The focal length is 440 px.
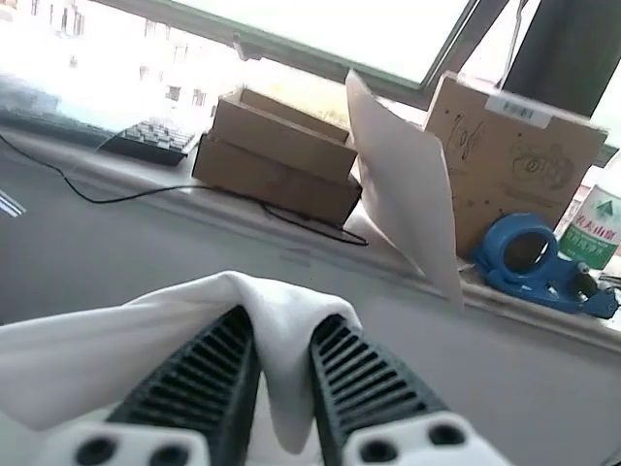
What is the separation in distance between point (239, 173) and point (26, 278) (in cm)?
30.3

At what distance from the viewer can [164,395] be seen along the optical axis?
0.09 m

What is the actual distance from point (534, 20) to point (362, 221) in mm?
367

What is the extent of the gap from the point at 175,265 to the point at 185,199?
0.09 metres

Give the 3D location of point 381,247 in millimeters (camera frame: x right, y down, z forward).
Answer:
(88, 24, 513)

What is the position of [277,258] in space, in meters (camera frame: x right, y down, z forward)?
(-0.033, 0.038, 0.518)

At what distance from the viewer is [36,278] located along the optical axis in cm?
53.9

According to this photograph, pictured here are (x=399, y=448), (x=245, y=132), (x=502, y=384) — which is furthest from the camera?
(x=502, y=384)

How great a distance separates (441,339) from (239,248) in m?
0.27

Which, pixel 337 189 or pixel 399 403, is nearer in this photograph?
pixel 399 403

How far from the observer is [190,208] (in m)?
0.49

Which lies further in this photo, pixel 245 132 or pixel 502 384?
pixel 502 384

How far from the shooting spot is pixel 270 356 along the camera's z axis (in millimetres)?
115

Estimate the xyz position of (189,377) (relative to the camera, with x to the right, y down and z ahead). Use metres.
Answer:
(-0.025, 0.032, 0.094)

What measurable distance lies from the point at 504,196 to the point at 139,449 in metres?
0.56

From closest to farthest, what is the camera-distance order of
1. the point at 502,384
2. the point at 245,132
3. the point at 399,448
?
the point at 399,448, the point at 245,132, the point at 502,384

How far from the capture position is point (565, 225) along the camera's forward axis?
1.918 ft

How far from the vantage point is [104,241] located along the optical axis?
0.52m

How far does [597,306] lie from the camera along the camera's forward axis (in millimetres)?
529

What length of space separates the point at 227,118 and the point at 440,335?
0.36 metres

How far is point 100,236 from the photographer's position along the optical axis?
1.687 ft

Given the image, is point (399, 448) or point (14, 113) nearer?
point (399, 448)

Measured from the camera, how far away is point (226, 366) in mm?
99
